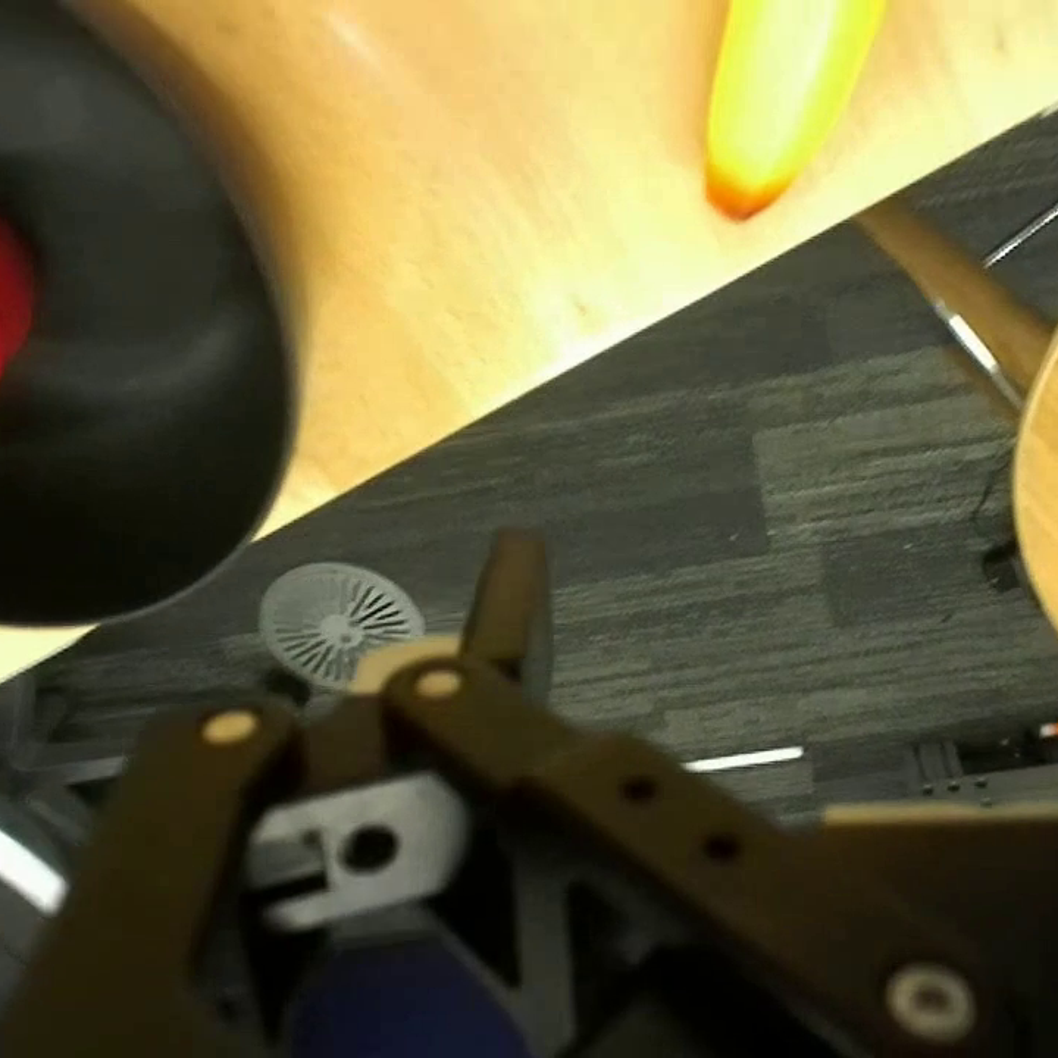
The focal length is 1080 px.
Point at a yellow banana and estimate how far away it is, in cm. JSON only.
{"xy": [781, 103], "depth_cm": 27.8}
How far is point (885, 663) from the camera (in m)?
1.535
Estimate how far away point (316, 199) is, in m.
0.318
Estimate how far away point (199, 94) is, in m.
0.308
